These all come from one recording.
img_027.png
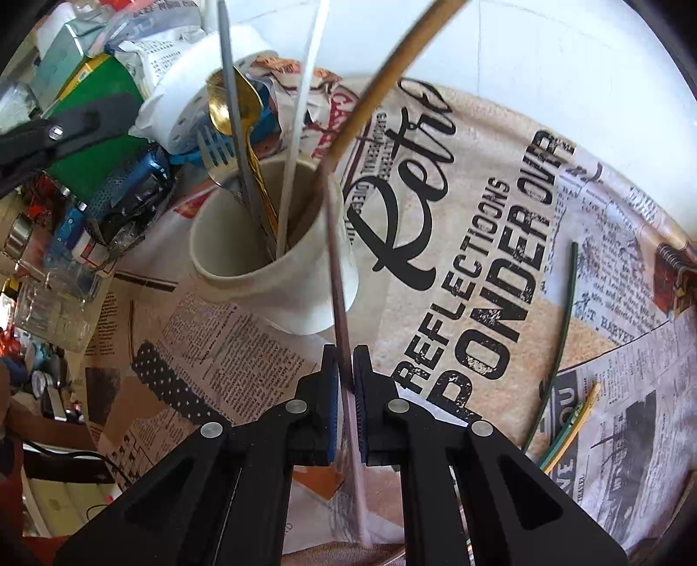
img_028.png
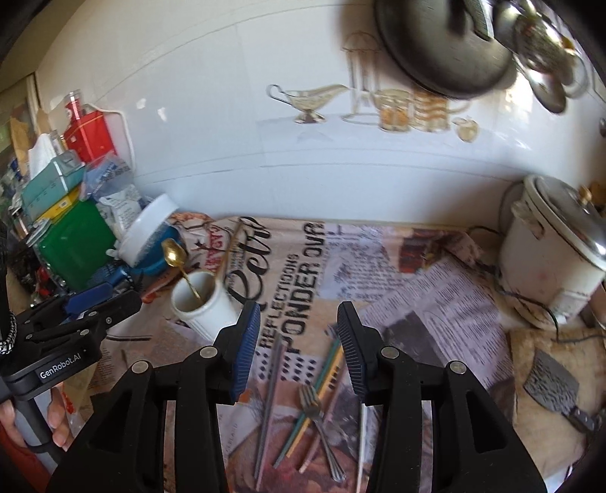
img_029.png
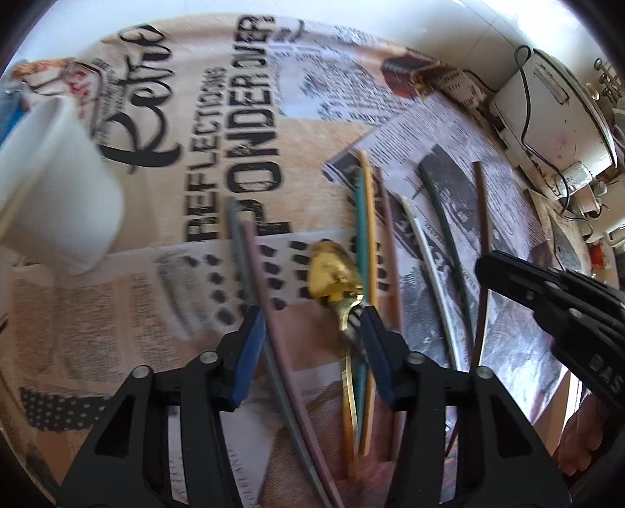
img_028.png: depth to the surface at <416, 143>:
333 mm
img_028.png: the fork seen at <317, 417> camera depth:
254 mm
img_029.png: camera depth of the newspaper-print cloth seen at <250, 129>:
174 mm
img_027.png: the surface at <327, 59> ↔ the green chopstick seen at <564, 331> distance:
380 mm
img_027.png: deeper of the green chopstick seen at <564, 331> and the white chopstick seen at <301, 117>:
the green chopstick
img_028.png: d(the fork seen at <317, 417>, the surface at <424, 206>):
415 mm
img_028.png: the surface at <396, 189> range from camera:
404 mm
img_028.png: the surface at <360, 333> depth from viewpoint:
89 mm
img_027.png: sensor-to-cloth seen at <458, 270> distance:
189 mm
